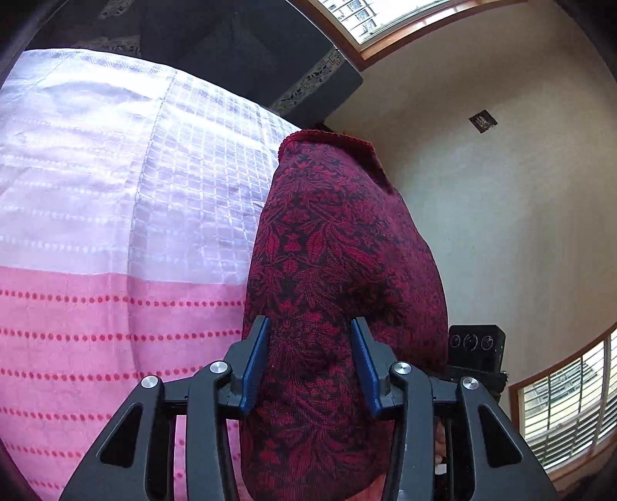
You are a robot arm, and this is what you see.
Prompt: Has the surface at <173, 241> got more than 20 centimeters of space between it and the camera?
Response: no

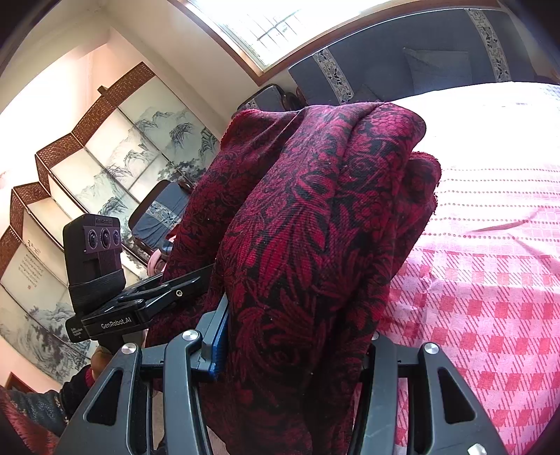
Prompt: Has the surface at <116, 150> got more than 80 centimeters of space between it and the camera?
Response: yes

